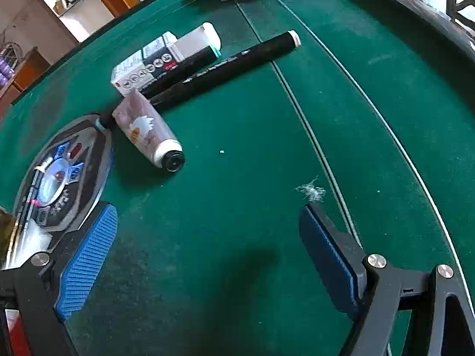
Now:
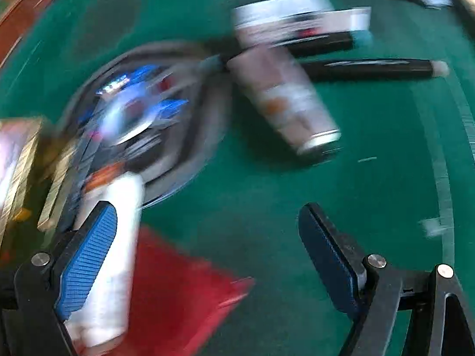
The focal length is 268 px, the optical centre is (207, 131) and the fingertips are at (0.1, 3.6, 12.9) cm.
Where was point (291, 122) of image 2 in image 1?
[146, 145]
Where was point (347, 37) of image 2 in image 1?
[207, 52]
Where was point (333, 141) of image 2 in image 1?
[170, 149]
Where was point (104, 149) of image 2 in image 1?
[39, 211]
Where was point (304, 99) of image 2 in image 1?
[151, 121]
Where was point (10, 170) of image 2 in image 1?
out of view
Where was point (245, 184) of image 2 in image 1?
[126, 207]
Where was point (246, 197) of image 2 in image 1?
[125, 218]
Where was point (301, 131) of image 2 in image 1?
[151, 150]
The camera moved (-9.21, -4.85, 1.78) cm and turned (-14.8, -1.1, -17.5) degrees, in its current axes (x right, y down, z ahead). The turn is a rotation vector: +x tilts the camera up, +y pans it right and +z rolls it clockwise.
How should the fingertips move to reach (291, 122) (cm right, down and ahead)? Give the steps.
Match in image 1: (146, 145)
Lens distortion: small
Corrected for the turn = (146, 145) rotated by (14.8, 1.1, 17.5) degrees = (159, 57)
Parallax in x = 159 - 291 = -132 px
Pixels from centre = 159 - 207 = -48 px
Depth = (focal length * move right - pixels from centre * move ahead) / parallax = (268 * (-9.21) - (-48) * 1.78) / (-132) = (-2468.28 - (-85.44)) / (-132) = -2382.84 / (-132) = 18.1 cm
Right of the camera ≈ 5.9 cm
Down from the camera ≈ -0.7 cm
Offset = (right, down, depth) - fingertips = (5.9, -0.7, 18.1) - (0.1, 3.6, 12.9) = (5.8, -4.3, 5.2) cm
Between the fingers? no
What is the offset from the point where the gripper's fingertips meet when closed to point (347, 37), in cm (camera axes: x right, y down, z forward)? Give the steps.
Match in image 1: (207, 52)
Lens distortion: too large to triangulate
Depth ≈ 20.4 cm
Right of the camera ≈ 12.5 cm
Down from the camera ≈ -8.4 cm
Offset = (right, down, depth) - fingertips = (12.5, -8.4, 20.4) - (0.1, 3.6, 12.9) = (12.4, -12.0, 7.5) cm
Between the fingers? no
